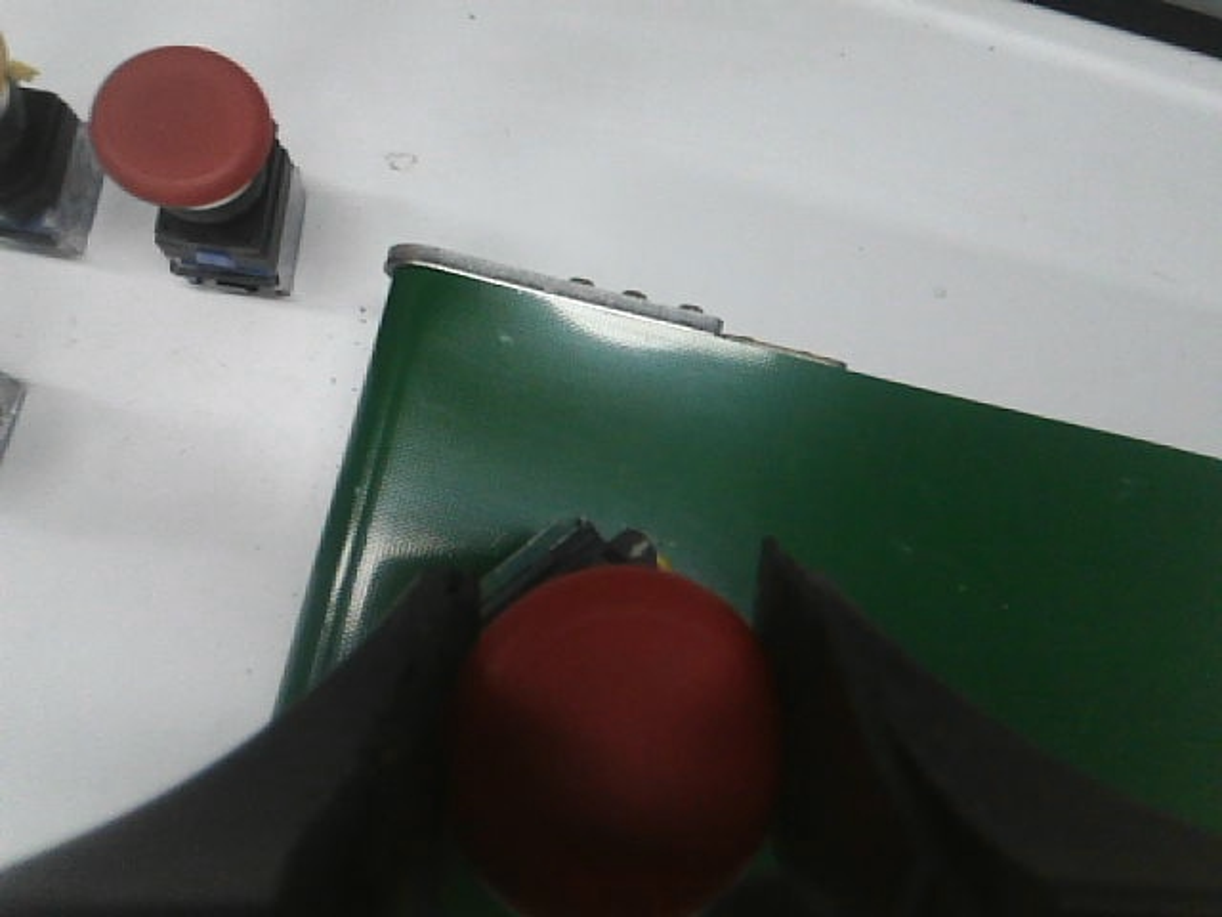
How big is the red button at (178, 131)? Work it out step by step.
Actual span ≈ 3.7 cm
Edges: (139, 195), (225, 57)
Span in pixels = √((225 - 139)² + (195 - 57)²) = 163 px
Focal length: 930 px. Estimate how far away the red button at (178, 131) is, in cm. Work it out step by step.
Distance from the camera = focal length × actual span / span in pixels = 930 × 3.7 / 163 = 21.1 cm
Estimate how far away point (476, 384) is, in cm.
21.5
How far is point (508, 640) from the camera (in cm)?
10.7
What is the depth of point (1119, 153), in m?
0.34
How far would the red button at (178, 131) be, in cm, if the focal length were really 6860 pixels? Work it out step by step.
Distance from the camera = focal length × actual span / span in pixels = 6860 × 3.7 / 163 = 155.7 cm
